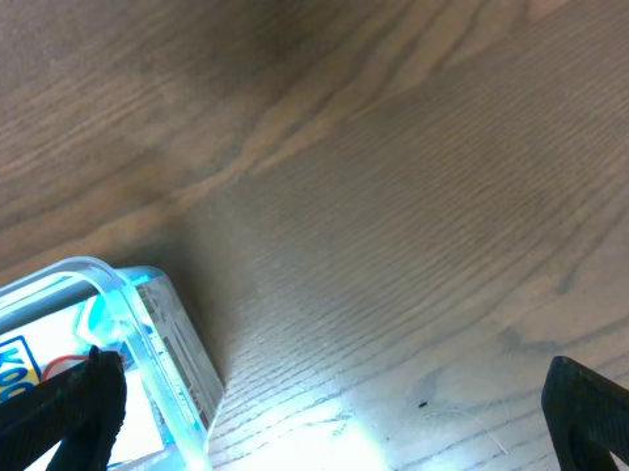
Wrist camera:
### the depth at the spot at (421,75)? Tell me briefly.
Depth: 11.4 inches.

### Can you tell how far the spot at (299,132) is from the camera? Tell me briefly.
Estimated at 11.5 inches.

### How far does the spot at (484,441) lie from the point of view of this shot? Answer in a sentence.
The spot at (484,441) sits about 11.6 inches away.

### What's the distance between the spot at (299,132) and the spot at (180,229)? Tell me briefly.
4.1 inches

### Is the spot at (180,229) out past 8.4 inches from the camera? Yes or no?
Yes.

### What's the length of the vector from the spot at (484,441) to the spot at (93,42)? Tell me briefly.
About 15.3 inches apart.

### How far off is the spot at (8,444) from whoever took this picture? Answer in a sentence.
The spot at (8,444) sits about 2.5 inches away.

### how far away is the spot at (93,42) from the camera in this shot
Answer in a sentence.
The depth is 11.6 inches.

